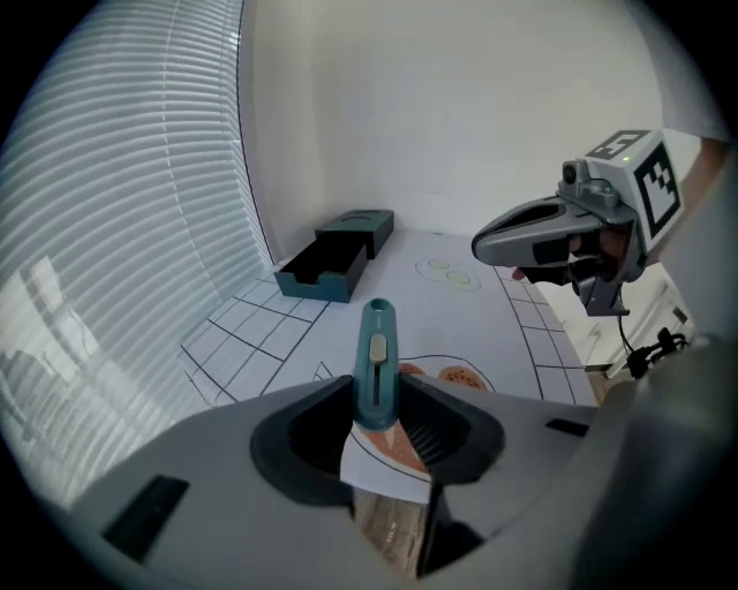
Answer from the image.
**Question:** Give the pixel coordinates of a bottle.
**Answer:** not in this picture

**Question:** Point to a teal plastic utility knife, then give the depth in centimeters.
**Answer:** (377, 358), 9.0 centimetres

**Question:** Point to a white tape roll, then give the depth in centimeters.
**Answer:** not in the image

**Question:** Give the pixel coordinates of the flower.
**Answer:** flower not found

